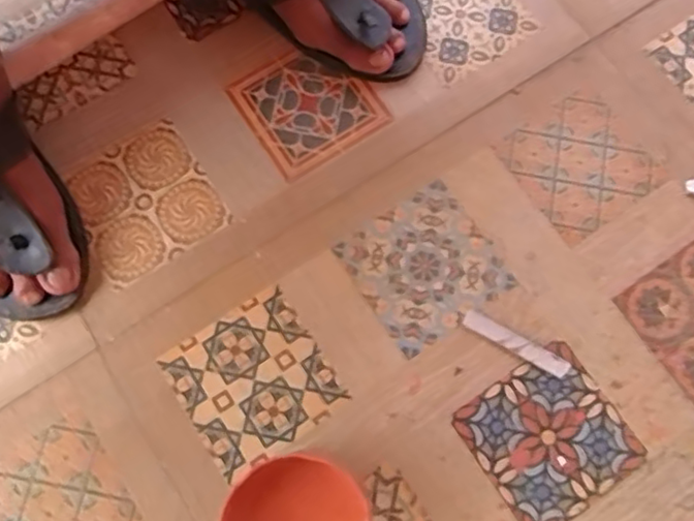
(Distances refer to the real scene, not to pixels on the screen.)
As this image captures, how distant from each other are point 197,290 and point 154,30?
9.58 inches

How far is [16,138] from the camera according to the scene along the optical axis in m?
0.50

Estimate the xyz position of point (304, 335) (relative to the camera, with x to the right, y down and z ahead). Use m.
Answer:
(-0.033, 0.059, 0.510)

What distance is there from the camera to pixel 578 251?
52.2cm

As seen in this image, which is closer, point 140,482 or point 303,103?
point 140,482

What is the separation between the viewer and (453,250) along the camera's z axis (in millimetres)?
523

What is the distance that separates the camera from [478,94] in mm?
560

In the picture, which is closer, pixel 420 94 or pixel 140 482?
pixel 140 482

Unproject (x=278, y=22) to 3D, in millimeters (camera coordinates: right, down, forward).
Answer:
(-59, -207, 557)

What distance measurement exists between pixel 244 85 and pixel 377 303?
22.7 cm

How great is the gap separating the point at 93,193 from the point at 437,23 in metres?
0.34

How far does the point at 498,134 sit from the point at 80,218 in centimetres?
35.7

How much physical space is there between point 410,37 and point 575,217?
0.695 ft

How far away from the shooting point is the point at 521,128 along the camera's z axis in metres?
0.55

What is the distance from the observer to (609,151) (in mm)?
542

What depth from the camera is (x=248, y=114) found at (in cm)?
56.0

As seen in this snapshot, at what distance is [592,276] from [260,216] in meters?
0.28

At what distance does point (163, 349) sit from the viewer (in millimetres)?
511

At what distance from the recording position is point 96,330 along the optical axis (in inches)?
20.26

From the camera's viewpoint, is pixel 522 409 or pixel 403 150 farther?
pixel 403 150

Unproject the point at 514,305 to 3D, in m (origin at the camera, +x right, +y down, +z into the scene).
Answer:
(0.135, 0.036, 0.512)
